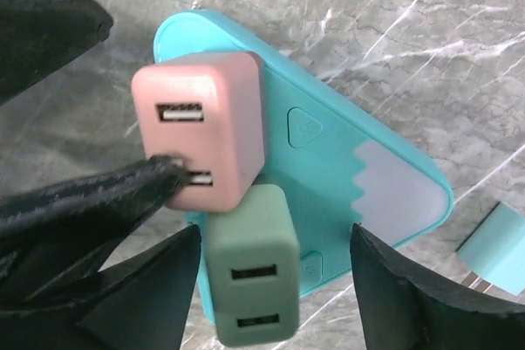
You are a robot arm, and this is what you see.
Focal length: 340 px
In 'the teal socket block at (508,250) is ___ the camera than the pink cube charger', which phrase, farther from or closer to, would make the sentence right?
farther from
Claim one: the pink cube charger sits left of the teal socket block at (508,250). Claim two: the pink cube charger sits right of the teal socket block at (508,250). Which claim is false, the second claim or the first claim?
the second claim
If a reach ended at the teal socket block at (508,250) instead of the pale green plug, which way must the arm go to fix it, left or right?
left
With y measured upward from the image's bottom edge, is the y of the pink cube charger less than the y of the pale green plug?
no
